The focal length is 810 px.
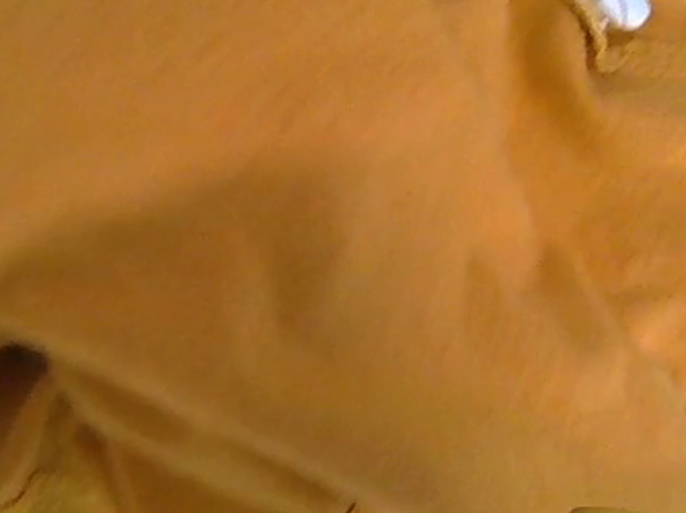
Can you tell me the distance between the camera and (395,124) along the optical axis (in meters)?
0.108

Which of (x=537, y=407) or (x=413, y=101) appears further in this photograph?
(x=537, y=407)

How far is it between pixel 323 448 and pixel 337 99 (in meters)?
0.044

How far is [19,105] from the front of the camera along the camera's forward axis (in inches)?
2.82

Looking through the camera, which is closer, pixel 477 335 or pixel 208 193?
pixel 208 193

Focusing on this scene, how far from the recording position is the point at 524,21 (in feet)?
0.495

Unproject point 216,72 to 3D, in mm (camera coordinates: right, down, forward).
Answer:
(-14, -20, 87)

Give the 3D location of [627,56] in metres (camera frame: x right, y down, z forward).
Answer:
(0.053, -0.038, 0.162)

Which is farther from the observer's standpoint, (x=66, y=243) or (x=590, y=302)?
(x=590, y=302)

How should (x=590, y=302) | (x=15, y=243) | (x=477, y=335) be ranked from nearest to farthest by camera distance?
(x=15, y=243), (x=477, y=335), (x=590, y=302)

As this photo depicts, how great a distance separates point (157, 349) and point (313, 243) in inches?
0.99

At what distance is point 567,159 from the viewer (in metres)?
0.163

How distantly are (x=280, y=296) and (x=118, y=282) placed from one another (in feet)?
0.074

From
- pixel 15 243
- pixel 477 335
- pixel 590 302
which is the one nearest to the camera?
pixel 15 243

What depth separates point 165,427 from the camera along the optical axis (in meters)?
0.104

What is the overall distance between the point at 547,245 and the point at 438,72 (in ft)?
0.204

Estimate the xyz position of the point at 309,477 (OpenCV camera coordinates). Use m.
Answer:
(-0.005, 0.029, 0.108)

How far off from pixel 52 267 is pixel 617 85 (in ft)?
0.387

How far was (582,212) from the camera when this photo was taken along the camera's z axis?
0.168 m

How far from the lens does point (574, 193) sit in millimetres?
166

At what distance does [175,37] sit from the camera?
8.2cm

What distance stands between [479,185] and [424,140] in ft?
0.068

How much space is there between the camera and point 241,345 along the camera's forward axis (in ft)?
0.317
